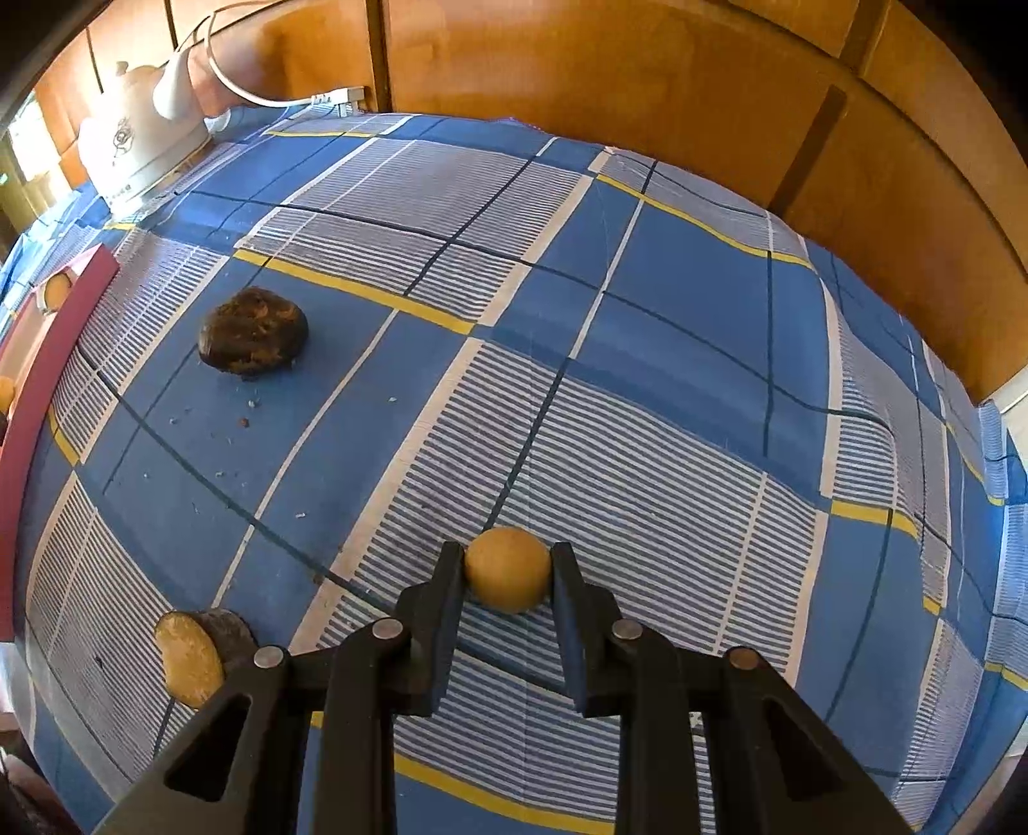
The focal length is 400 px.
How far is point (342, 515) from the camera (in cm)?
12.6
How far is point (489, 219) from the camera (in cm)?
18.7
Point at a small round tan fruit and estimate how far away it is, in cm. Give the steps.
Position in the image: (505, 561)
Opposite edges: (507, 527), (507, 612)
Apparent span = 612 - 527 = 85 px
Real span ≈ 2.5 cm
Distance from the camera = focal length · real span / apparent span = 400 · 2.5 / 85 = 11.8 cm
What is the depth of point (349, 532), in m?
0.12
